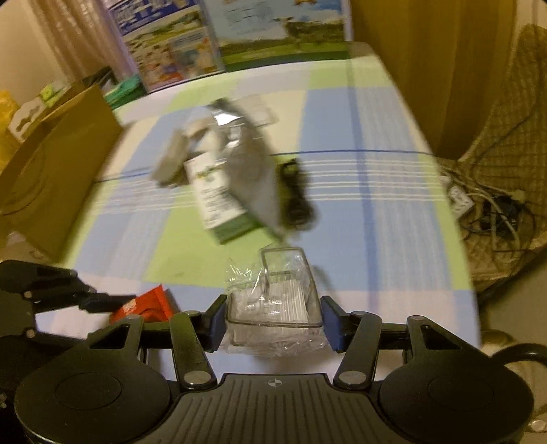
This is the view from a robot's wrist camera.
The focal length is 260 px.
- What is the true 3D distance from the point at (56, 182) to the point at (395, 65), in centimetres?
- about 79.6 cm
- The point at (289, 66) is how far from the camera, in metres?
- about 0.484 m
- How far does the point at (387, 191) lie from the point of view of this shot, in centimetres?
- about 25.6 cm
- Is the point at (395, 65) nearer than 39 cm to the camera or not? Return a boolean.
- false
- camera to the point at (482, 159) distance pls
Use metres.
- about 0.568 m
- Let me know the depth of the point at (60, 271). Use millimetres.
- about 172 mm
